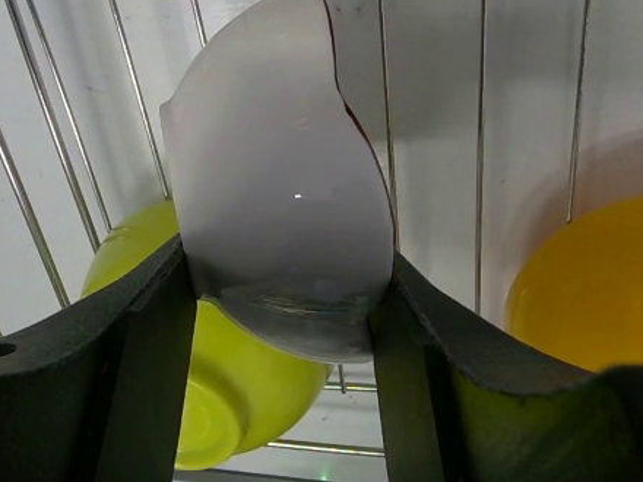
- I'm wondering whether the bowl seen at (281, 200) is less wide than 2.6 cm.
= No.
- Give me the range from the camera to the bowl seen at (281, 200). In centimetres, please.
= 11.9
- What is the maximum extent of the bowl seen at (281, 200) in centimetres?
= 8.3
